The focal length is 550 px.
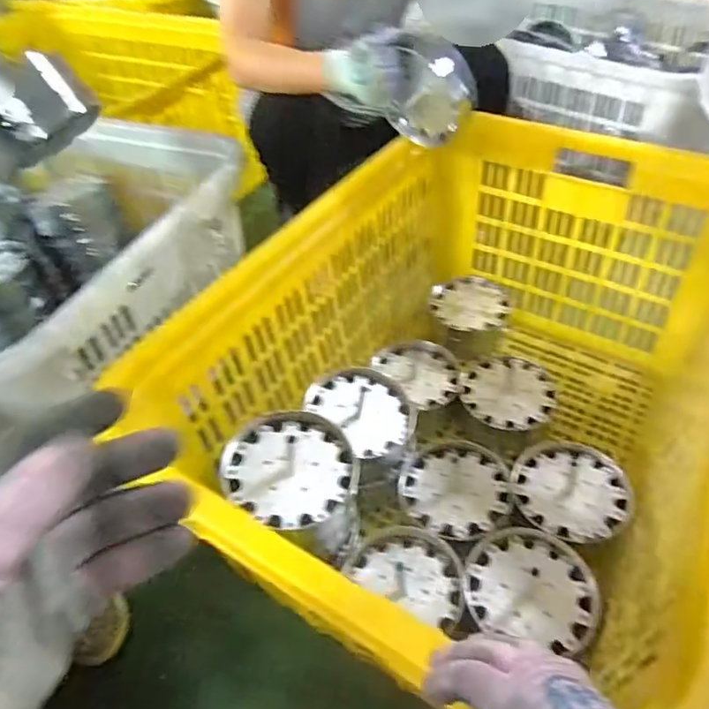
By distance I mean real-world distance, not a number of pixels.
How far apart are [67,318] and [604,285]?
0.882 metres

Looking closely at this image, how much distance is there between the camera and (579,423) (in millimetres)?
960

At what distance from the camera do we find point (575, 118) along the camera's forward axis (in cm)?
124.7

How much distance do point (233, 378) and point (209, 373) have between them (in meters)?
0.046

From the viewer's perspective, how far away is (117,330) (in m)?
0.776

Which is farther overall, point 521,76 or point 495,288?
point 521,76

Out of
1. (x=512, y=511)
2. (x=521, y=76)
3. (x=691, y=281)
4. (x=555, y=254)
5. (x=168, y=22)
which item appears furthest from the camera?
(x=168, y=22)

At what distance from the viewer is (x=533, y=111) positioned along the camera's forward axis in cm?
129.9

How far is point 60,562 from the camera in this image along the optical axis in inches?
9.60

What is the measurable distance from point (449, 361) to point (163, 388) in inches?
21.58

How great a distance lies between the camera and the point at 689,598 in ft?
1.324

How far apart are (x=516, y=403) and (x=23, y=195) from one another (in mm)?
982

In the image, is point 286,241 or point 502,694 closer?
point 502,694

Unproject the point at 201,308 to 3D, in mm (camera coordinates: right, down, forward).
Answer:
(-175, -53, 642)

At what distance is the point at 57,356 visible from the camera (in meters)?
0.663

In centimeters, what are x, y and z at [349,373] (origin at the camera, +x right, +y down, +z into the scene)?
(-0.8, 2.9, 88.1)

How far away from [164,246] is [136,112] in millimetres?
556

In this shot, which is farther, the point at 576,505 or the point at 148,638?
the point at 576,505

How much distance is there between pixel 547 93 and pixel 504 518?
39.46 inches

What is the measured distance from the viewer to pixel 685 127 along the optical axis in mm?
1336

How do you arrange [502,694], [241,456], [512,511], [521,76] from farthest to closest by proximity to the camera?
[521,76] > [512,511] > [241,456] > [502,694]

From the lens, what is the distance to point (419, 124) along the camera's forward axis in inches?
33.89

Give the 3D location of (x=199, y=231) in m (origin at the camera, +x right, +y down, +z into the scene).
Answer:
(-0.244, -0.194, 0.877)
